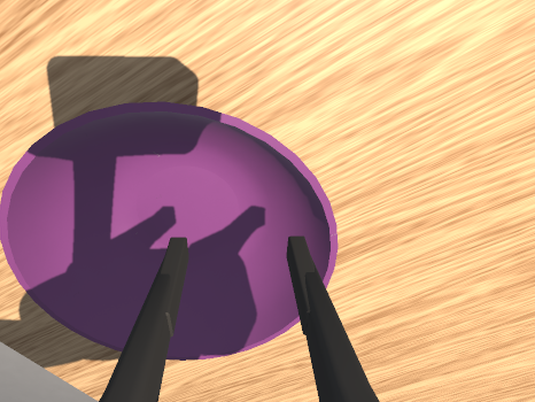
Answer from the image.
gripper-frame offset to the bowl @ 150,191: 4.5 centimetres left; 0.2 centimetres up; 4.2 centimetres forward
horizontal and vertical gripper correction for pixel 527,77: 13.4 centimetres right; 5.7 centimetres up
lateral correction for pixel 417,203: Right
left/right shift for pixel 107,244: 7.1 centimetres left
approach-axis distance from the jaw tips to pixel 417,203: 4.8 centimetres
